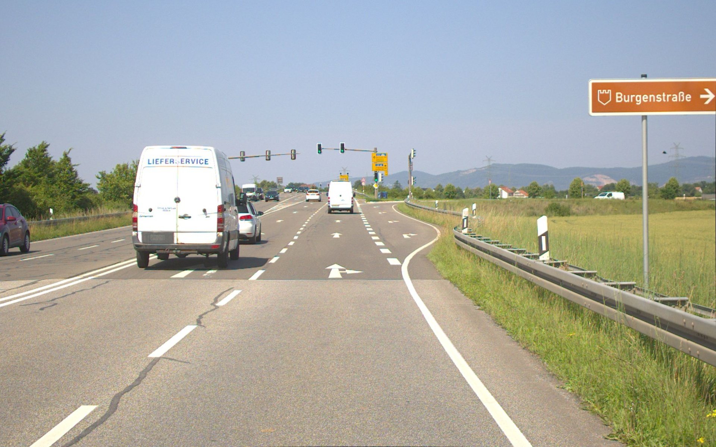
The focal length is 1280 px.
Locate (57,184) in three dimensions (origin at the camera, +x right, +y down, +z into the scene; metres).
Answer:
(-17.38, -2.00, 74.39)

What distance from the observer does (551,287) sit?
51.5ft

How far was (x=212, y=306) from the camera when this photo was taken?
18.3 m

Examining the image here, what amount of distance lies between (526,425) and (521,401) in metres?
1.06

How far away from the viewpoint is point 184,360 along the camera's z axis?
12.3 meters

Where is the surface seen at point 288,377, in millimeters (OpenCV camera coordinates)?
(-590, 1371, 11132)

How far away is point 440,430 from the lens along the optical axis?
28.6ft

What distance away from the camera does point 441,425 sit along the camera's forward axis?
29.1 ft

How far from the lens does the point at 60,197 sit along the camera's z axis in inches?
2909

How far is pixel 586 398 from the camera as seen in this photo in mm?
10013

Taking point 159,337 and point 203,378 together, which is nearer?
point 203,378

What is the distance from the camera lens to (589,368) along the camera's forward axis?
11.0 meters

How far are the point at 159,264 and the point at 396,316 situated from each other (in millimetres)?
12840

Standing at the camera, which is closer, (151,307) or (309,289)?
(151,307)

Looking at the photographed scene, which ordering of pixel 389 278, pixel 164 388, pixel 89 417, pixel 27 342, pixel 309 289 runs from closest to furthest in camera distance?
pixel 89 417 < pixel 164 388 < pixel 27 342 < pixel 309 289 < pixel 389 278

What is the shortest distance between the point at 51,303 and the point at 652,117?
29.7 feet

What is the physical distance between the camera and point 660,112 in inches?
559

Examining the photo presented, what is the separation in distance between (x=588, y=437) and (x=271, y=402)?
2615 mm

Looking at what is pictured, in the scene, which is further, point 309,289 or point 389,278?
point 389,278

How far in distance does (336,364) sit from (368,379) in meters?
0.87

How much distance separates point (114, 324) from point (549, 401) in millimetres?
7063

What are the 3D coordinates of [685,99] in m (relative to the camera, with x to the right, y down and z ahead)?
(3.65, -1.32, 14.13)

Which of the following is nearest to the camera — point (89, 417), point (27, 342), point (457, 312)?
point (89, 417)
